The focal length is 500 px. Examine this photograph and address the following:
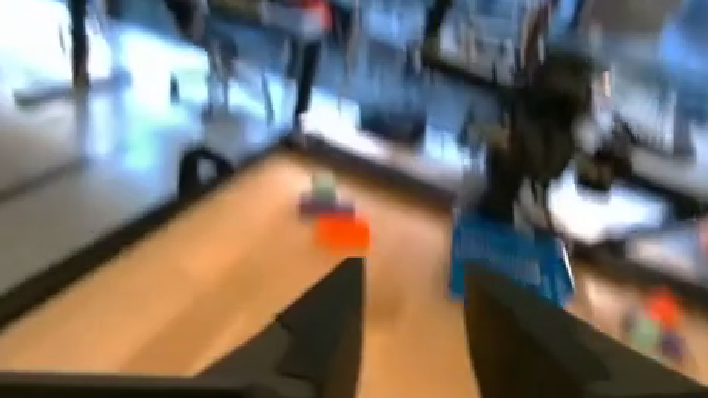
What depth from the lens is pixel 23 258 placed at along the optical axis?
1688 mm

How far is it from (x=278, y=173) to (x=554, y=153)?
401mm

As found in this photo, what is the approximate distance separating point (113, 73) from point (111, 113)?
593 millimetres

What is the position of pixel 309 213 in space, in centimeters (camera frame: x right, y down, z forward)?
(-6.1, 2.0, 68.5)

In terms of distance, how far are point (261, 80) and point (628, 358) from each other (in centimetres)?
355.4

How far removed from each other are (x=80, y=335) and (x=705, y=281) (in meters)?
0.811

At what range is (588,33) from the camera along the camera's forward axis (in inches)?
39.63

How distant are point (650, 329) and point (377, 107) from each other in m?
2.646

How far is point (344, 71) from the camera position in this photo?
352.2 cm

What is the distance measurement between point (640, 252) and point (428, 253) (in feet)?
1.190

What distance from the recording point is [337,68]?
352.0 centimetres

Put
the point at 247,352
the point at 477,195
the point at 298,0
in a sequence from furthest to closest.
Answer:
the point at 298,0, the point at 477,195, the point at 247,352

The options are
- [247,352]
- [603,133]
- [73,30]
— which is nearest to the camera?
[247,352]

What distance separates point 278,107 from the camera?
3.333m

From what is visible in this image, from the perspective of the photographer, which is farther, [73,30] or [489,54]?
[73,30]

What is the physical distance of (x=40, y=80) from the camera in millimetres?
2877

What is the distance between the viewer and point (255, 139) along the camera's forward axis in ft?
9.452

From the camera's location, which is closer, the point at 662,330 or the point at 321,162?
the point at 662,330

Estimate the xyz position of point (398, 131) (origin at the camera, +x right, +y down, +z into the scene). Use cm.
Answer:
(27.6, -41.3, 305.9)

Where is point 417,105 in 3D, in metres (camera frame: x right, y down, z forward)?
(0.419, -0.618, 3.289)

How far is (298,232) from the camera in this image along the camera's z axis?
25.29 inches

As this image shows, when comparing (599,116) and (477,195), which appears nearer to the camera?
(599,116)

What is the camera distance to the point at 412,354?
1.638ft
